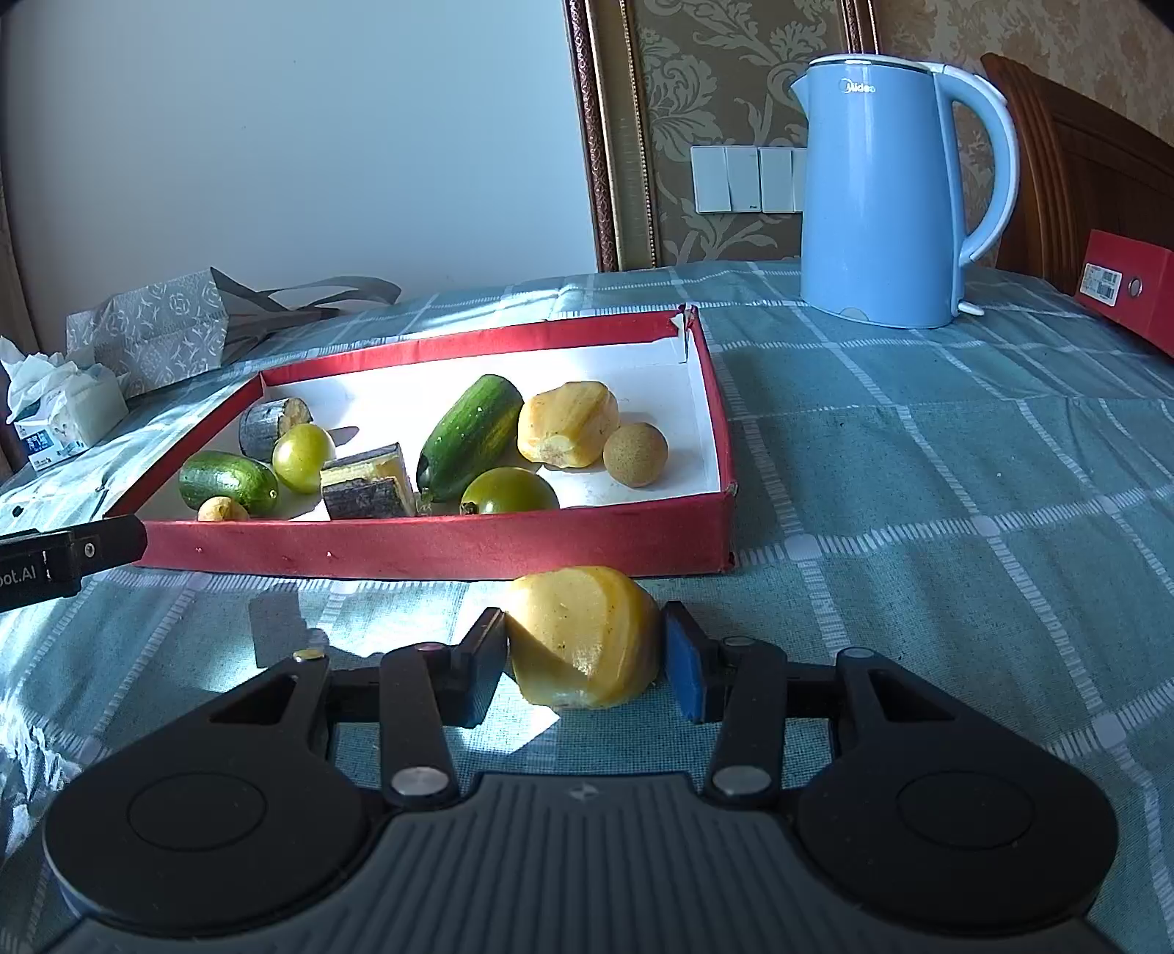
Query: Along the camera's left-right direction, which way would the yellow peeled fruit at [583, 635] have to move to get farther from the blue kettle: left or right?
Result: Left
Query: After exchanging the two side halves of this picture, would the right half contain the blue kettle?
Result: No
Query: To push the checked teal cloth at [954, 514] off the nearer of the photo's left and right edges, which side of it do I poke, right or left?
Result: Left
